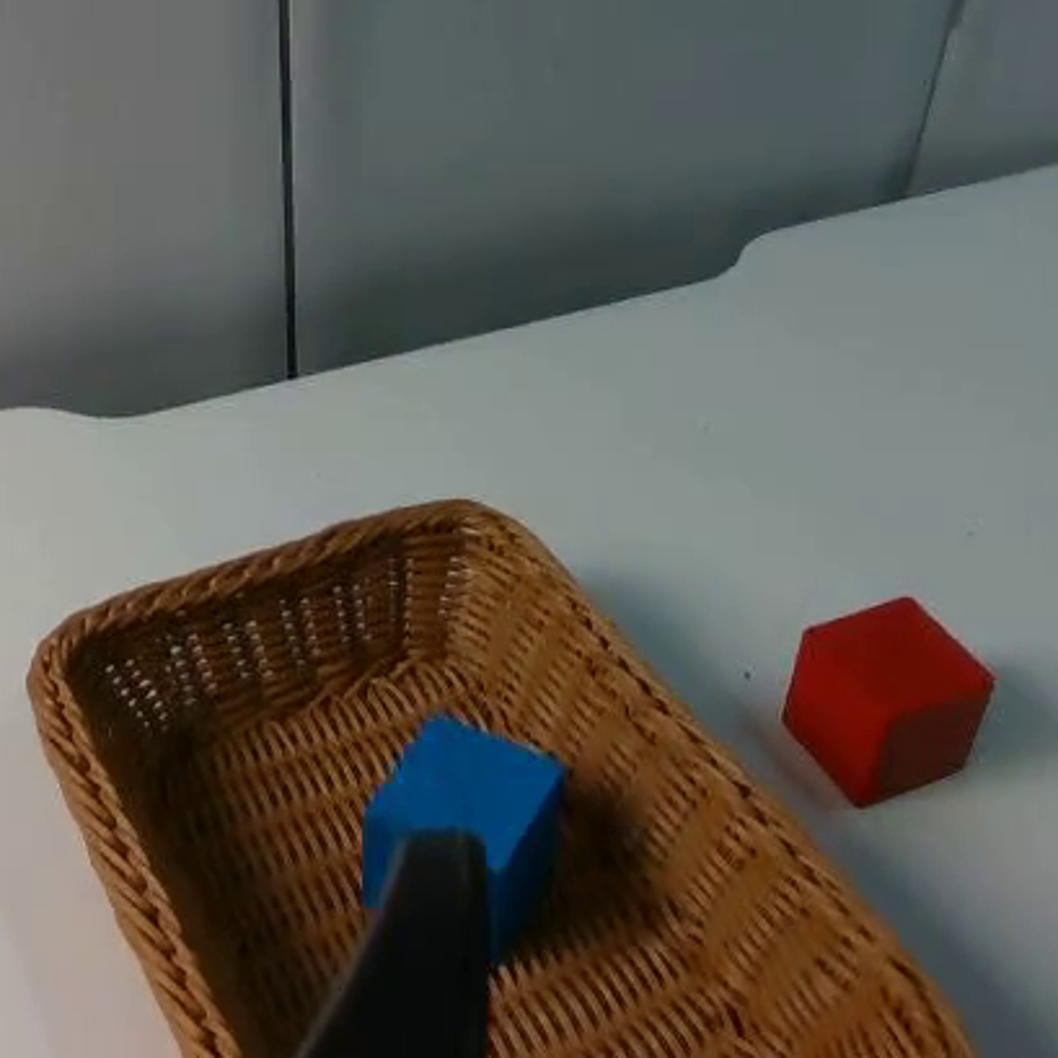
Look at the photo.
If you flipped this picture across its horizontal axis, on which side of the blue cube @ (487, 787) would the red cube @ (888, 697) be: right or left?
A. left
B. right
B
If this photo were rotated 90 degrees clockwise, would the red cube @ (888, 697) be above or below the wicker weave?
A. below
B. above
A
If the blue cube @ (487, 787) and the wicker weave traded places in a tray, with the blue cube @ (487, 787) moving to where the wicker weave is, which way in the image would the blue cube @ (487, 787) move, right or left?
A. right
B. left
B
